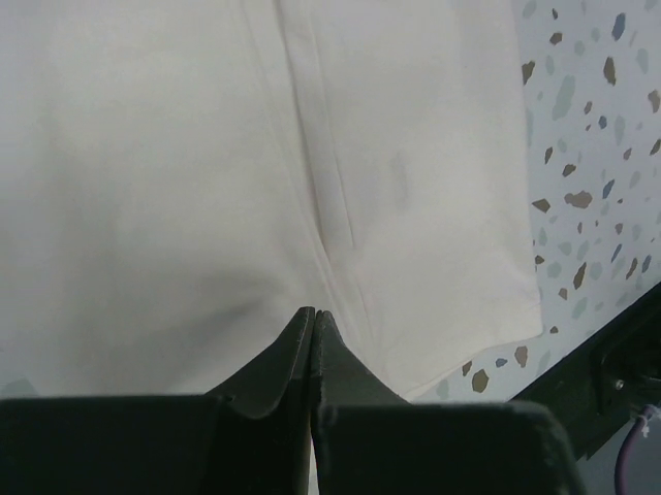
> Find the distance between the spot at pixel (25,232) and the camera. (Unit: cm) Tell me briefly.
Depth: 12.5 centimeters.
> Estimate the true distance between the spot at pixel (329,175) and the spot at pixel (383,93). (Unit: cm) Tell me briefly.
roughly 4.5 centimeters
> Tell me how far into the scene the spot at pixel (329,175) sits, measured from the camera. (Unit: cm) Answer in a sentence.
It's roughly 17.4 centimeters from the lens.
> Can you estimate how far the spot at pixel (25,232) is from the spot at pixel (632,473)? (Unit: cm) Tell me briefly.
Around 54.6 centimeters, point to point.
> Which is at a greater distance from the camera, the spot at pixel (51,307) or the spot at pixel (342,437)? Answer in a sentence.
The spot at pixel (51,307) sits farther back.
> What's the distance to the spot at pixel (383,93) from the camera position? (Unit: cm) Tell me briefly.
Roughly 18.0 centimeters from the viewpoint.
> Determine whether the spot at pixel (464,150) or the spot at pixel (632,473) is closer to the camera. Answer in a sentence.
The spot at pixel (464,150) is closest.
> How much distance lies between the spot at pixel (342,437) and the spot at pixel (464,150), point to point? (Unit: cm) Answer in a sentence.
It comes to 20.1 centimeters.
